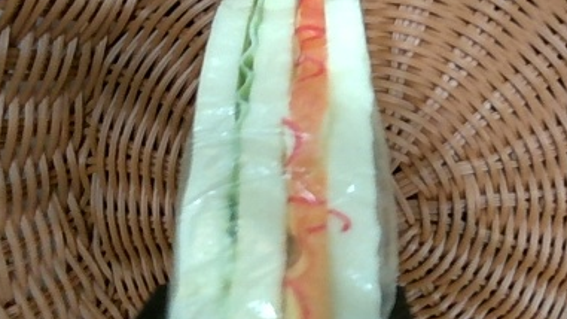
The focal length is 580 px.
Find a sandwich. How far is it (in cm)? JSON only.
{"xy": [284, 254], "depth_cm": 13.7}
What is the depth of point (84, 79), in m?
0.214
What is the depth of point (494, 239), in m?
0.219
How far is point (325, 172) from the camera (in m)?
0.146
